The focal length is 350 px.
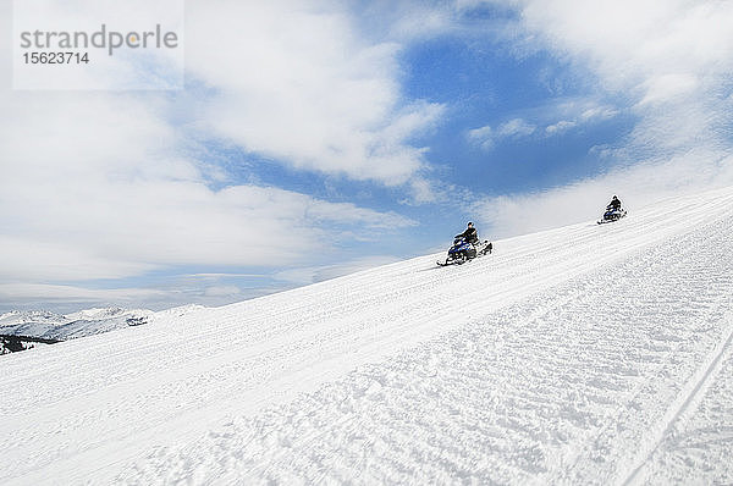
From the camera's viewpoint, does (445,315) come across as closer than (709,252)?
Yes

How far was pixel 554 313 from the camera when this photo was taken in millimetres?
5723

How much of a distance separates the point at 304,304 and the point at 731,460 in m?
9.24

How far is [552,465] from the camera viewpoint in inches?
92.0

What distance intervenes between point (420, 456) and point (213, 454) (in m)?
1.82

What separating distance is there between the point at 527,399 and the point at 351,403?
1.72m

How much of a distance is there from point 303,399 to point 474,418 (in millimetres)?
1891

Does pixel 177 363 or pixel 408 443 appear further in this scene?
pixel 177 363

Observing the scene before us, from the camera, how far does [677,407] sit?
265cm

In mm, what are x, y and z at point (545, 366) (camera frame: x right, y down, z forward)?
(1949, 1350, 3770)

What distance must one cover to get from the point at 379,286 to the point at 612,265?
659cm

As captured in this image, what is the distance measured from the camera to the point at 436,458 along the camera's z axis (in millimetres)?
2596

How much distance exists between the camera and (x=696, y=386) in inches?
113

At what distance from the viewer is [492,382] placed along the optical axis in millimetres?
3590

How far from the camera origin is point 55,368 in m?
6.81

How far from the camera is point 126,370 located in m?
5.99

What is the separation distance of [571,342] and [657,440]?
81.1 inches

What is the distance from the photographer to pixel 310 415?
11.5 feet

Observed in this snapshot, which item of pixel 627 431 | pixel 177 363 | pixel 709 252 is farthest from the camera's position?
pixel 709 252

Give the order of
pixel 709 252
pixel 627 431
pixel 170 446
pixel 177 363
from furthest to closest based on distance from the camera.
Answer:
pixel 709 252 > pixel 177 363 > pixel 170 446 > pixel 627 431

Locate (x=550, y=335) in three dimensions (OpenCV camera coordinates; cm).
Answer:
(251, 126, 473)

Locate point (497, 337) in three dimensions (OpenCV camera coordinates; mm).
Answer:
(1890, 1362, 4980)

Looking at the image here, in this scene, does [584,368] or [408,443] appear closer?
[408,443]
